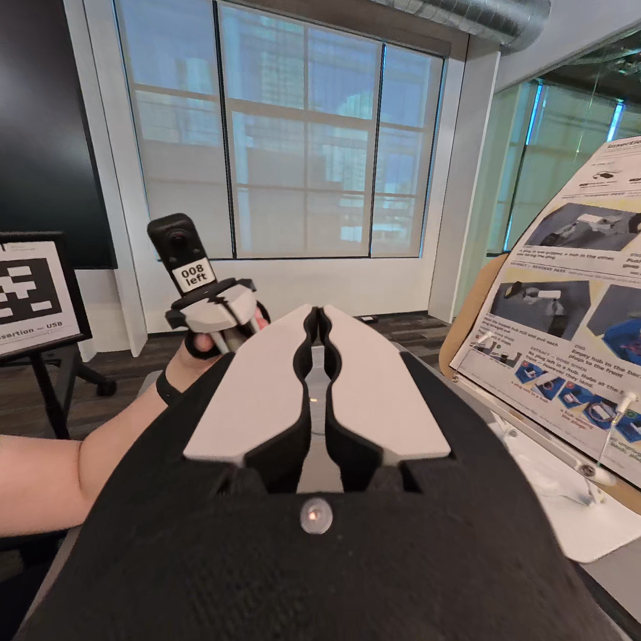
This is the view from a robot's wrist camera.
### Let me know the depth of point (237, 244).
283.5 centimeters.

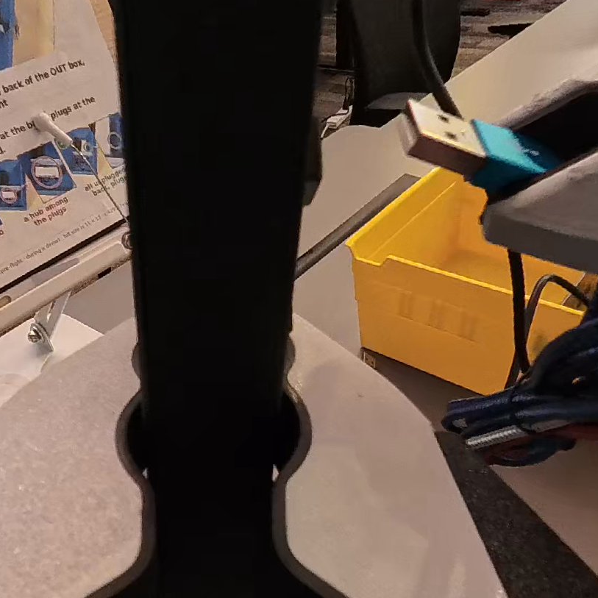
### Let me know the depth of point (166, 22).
6.0 centimeters.

